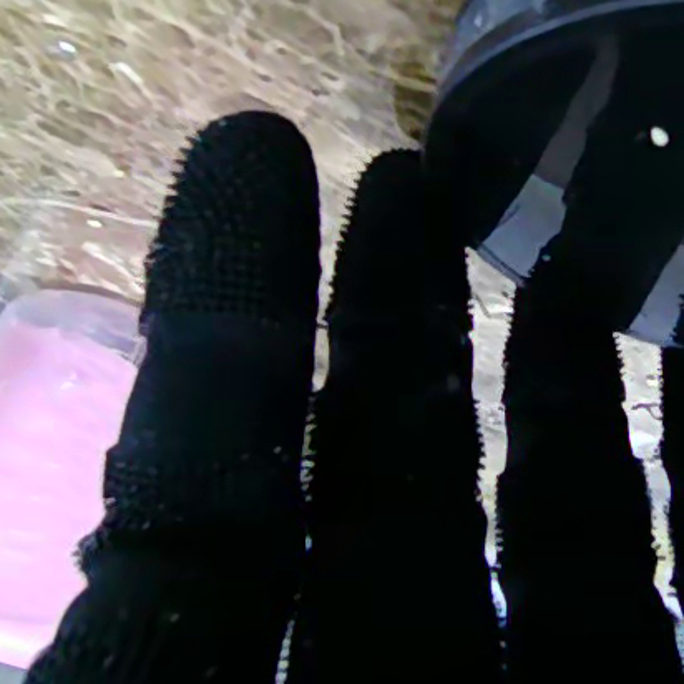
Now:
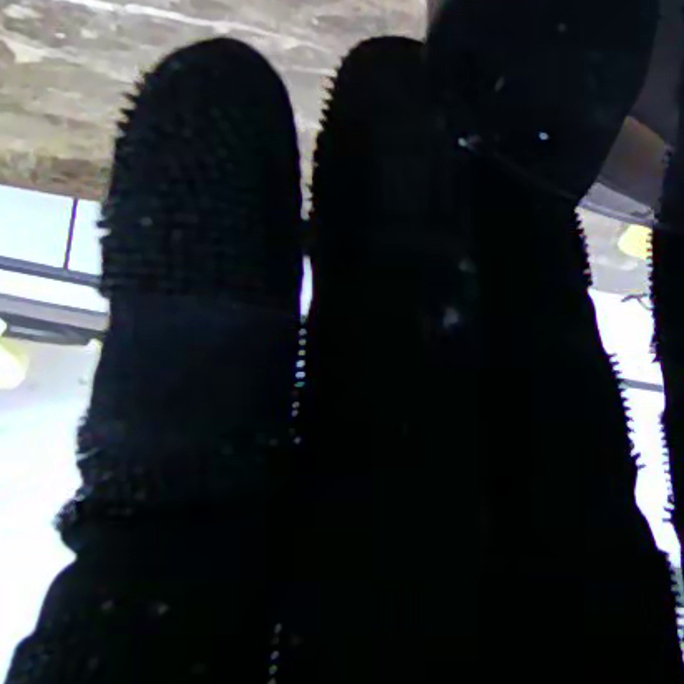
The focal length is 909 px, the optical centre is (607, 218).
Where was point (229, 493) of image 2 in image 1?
on the gripper
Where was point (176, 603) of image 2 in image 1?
on the gripper
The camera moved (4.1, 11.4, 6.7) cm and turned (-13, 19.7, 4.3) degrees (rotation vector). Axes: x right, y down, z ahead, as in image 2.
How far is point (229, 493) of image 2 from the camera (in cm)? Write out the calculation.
In image 1: it moves with the camera, so can't triangulate
Depth by eye ≈ 8.9 cm
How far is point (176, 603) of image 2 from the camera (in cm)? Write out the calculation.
In image 1: it moves with the camera, so can't triangulate
Depth by eye ≈ 8.2 cm
